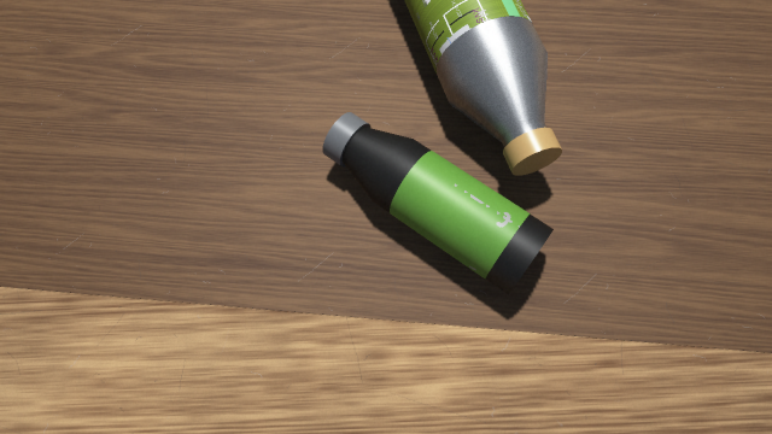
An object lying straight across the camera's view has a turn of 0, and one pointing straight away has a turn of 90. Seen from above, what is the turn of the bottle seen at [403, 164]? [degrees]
37°
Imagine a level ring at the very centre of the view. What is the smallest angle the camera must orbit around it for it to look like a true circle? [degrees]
20°
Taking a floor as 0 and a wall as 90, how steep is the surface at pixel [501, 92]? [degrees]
35°
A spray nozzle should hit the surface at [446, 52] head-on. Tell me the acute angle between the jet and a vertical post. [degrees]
59°
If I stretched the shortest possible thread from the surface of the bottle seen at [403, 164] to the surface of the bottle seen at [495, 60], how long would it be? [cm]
1.5cm
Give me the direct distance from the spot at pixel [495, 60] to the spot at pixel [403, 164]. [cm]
7.6cm
